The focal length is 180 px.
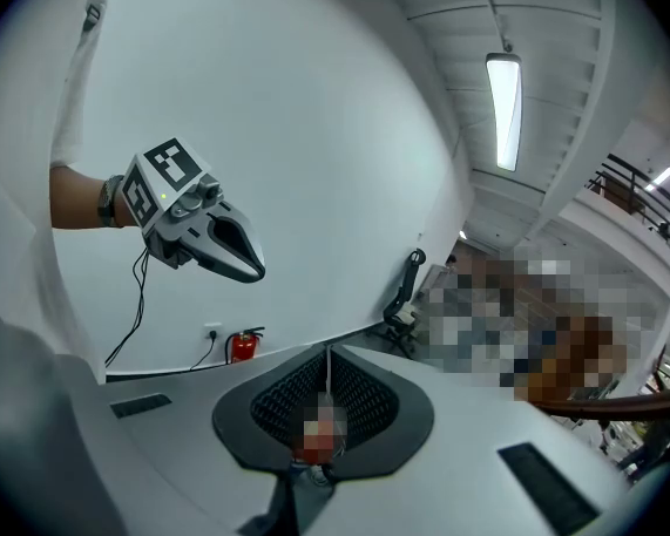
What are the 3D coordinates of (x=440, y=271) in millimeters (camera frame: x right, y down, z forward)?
(1638, 69, 2547)

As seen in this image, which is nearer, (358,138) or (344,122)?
(344,122)

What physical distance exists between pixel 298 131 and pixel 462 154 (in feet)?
6.94

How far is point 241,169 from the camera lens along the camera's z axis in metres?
0.55

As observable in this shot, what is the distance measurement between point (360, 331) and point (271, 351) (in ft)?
3.65

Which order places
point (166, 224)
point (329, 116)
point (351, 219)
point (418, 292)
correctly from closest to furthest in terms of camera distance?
point (166, 224) < point (329, 116) < point (351, 219) < point (418, 292)

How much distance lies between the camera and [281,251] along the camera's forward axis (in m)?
0.84

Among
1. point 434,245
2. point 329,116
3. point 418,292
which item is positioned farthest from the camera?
point 418,292

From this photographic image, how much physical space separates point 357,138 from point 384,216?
22.88 inches

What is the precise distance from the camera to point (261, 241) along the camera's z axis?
29.40 inches

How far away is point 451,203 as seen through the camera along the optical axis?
1.99 metres

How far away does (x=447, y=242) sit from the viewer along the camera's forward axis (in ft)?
8.64

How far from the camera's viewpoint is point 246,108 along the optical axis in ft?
1.44

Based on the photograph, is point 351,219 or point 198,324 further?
point 351,219

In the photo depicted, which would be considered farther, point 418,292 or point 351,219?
point 418,292

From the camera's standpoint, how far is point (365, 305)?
1.73 meters

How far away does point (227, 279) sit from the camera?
72.6cm

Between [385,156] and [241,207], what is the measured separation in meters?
0.87

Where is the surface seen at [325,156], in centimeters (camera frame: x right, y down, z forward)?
(-4.0, -51.0, 72.5)

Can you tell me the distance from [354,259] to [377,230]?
0.877 ft

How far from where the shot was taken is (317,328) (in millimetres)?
1394

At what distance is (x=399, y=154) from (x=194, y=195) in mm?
1223

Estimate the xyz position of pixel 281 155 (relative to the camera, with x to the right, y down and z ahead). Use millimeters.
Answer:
(-213, -446, 609)
